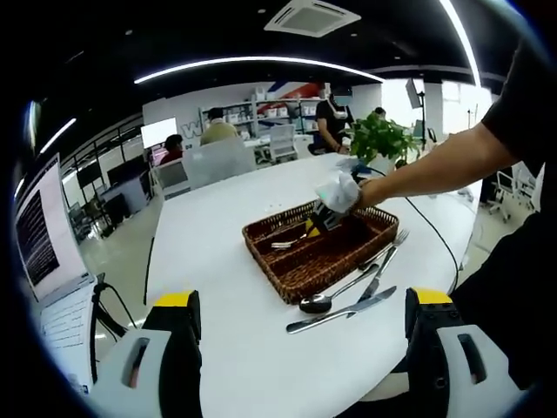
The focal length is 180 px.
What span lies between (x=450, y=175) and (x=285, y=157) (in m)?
2.903

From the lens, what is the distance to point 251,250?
0.437 metres

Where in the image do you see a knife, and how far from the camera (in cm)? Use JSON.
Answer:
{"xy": [348, 310], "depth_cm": 28.6}

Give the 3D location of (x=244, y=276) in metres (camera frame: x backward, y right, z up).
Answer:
(-0.384, -0.116, -0.138)

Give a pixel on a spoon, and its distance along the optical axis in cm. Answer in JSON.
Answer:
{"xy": [338, 290], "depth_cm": 32.8}

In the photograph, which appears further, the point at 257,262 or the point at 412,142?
the point at 412,142

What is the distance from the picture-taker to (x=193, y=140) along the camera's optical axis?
4411 mm

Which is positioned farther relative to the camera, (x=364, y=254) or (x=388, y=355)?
(x=364, y=254)

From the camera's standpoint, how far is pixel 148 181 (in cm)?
346.3

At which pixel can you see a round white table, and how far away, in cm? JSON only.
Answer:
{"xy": [218, 288], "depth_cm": 35.2}

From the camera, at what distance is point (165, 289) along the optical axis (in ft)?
1.114

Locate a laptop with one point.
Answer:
(43, 253)

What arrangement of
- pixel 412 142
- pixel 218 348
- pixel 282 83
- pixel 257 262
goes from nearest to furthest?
pixel 218 348, pixel 257 262, pixel 412 142, pixel 282 83

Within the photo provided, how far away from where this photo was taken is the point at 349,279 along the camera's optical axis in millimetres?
351

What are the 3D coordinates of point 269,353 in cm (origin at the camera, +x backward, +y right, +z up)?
(-22.7, -4.2, -21.6)

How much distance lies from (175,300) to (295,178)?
913 mm

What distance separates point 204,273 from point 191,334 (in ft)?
1.253

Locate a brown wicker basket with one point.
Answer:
[265, 261]

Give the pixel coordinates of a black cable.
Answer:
[433, 227]

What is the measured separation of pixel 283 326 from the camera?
270 mm

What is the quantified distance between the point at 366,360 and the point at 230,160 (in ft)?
4.183

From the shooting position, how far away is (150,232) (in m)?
2.271

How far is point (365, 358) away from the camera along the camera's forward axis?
199 mm
